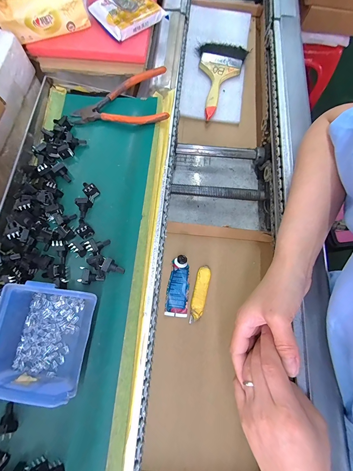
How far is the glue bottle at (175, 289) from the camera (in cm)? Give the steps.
Edge pixels: (181, 254), (175, 316)
Physical size across the line of sight: about 10.4 cm
Size in pixels = sqrt((181 - 175)^2 + (316 - 254)^2) = 62 px
Focal length: about 220 px
Distance from the camera = focal length * physical size / size in pixels = 220 * 10.4 / 62 = 36.9 cm
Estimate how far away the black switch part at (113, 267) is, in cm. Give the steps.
Edge pixels: (100, 268), (124, 269)
Physical size across the line of sight: about 3.0 cm
Size in pixels = sqrt((124 - 100)^2 + (269 - 268)^2) = 24 px
Distance from the camera = focal length * physical size / size in pixels = 220 * 3.0 / 24 = 27.5 cm
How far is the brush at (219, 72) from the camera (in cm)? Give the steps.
Edge pixels: (203, 43), (209, 121)
Physical size across the line of sight: about 17.1 cm
Size in pixels = sqrt((209 - 203)^2 + (121 - 43)^2) = 78 px
Distance from the camera = focal length * physical size / size in pixels = 220 * 17.1 / 78 = 48.2 cm
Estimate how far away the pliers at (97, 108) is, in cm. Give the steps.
Edge pixels: (70, 120), (169, 114)
Physical size across the line of sight: about 15.3 cm
Size in pixels = sqrt((169 - 70)^2 + (120 - 114)^2) = 99 px
Distance from the camera = focal length * physical size / size in pixels = 220 * 15.3 / 99 = 34.0 cm
